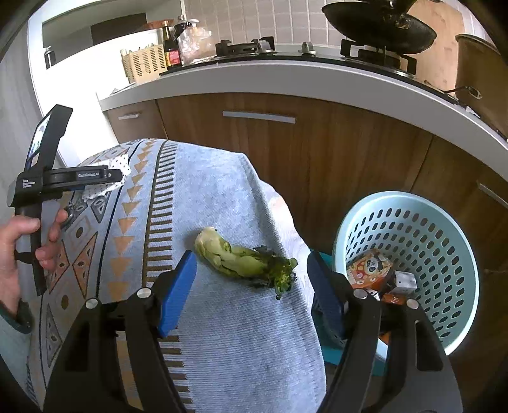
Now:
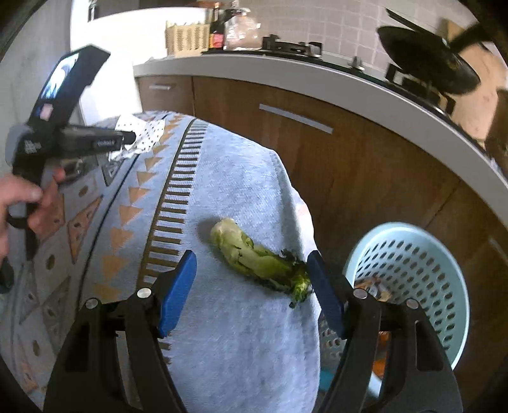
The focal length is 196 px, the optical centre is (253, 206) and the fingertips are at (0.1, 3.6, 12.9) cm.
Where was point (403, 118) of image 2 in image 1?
[361, 91]
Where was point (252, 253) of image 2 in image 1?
[232, 256]
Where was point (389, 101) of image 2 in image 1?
[345, 78]
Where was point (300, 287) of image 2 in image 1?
[280, 280]
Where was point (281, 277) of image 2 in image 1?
[260, 274]
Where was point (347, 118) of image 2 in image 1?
[308, 104]
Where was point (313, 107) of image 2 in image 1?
[274, 103]
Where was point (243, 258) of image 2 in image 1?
[226, 262]
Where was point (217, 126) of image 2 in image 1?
[186, 144]
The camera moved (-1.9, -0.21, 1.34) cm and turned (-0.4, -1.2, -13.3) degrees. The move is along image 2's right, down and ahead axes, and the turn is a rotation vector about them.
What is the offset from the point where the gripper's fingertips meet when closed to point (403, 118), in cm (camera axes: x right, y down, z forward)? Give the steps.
In image 1: (361, 91)
Lens distortion: too large to triangulate
Depth by eye ≈ 18.0 cm
Right of the camera ≈ 19.6 cm
Down from the camera ≈ -11.6 cm
From the fingertips = (right, down, depth) - fingertips = (19.6, -11.6, 18.0) - (0.1, 3.6, 12.9) = (19.5, -15.2, 5.1) cm
Between the fingers? no
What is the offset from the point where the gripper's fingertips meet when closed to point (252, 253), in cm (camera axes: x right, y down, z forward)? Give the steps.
In image 1: (232, 256)
Lens distortion: small
With the camera's turn undone = (232, 256) rotated by (0.4, 1.2, 13.3) degrees = (225, 249)
Shift in x = 225 - 252 = -27 px
Pixels from centre = 225 - 253 = -28 px
Depth = (focal length × move right - pixels from centre × move ahead) / shift = (196 × (-1.9) - (-28) × 1.34) / (-27) = (-372.4 - (-37.52)) / (-27) = -334.88 / (-27) = 12.4 cm
Right of the camera = (x - centre x) × depth / focal length = (252 - 253) × 12.4 / 196 = -0.1 cm
Down from the camera = (y - centre y) × depth / focal length = (253 - 206) × 12.4 / 196 = 3.0 cm
From the fingertips = (right, down, depth) - fingertips = (-0.1, 3.0, 12.4) - (0.1, 3.6, 12.9) = (-0.2, -0.6, -0.5) cm
Between the fingers? yes
